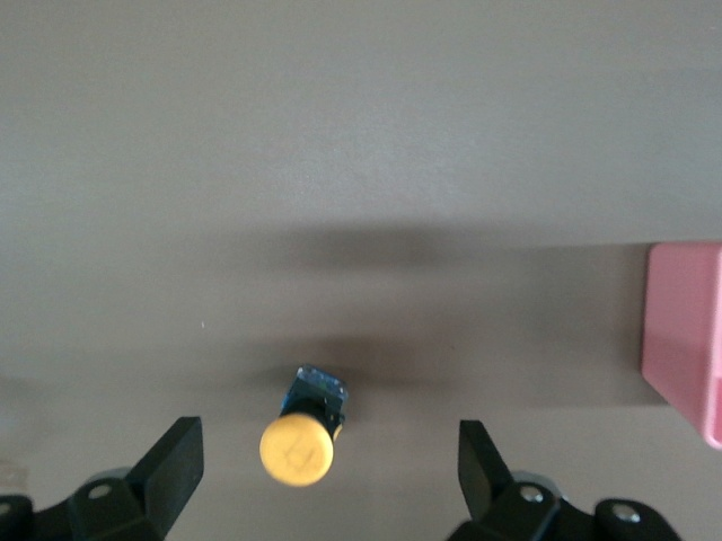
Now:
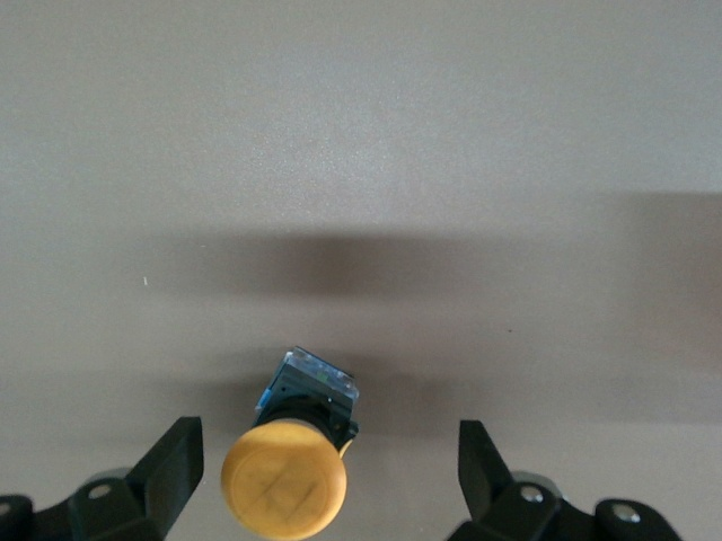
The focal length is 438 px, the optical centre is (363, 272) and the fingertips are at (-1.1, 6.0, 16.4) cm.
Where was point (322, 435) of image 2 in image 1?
[319, 423]
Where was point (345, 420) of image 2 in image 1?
[337, 413]
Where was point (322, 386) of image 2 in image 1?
[322, 391]
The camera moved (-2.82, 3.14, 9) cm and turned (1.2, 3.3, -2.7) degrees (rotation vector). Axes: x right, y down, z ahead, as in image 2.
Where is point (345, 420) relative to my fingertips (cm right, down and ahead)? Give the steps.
Match in image 1: (337, 413)
Lens distortion: small
Corrected for the turn = (337, 413) rotated by (-1.2, -3.3, 2.7) degrees = (304, 422)
Disparity in x = 304 - 345 = -41 px
Pixels from centre = 304 - 363 = -59 px
Depth = (focal length · move right - pixels from centre · move ahead) / disparity = (438 · (-2.82) - (-59) · 9) / (-41) = (-1235.16 - (-531)) / (-41) = -704.16 / (-41) = 17.2 cm
Right of the camera = (x - centre x) · depth / focal length = (345 - 363) · 17.2 / 438 = -0.7 cm
Down from the camera = (y - centre y) · depth / focal length = (420 - 272) · 17.2 / 438 = 5.8 cm
Offset = (right, down, depth) - fingertips = (-0.7, 5.8, 17.2) - (-1.1, 6.0, 16.4) = (0.4, -0.2, 0.8) cm
If I closed now, would that point be between the fingertips? maybe
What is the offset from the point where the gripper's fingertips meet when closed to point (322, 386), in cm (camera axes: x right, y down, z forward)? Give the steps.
Match in image 1: (322, 391)
Lens distortion: small
Corrected for the turn = (322, 391) rotated by (-1.2, -3.3, 2.7) degrees = (290, 399)
Disparity in x = 290 - 322 = -32 px
Pixels from centre = 290 - 363 = -73 px
Depth = (focal length · move right - pixels from centre · move ahead) / disparity = (438 · (-2.82) - (-73) · 9) / (-32) = (-1235.16 - (-657)) / (-32) = -578.16 / (-32) = 18.1 cm
Right of the camera = (x - centre x) · depth / focal length = (322 - 363) · 18.1 / 438 = -1.7 cm
Down from the camera = (y - centre y) · depth / focal length = (386 - 272) · 18.1 / 438 = 4.7 cm
Offset = (right, down, depth) - fingertips = (-1.7, 4.7, 18.1) - (-1.1, 6.0, 16.4) = (-0.6, -1.3, 1.7) cm
If I closed now, would that point be between the fingertips? no
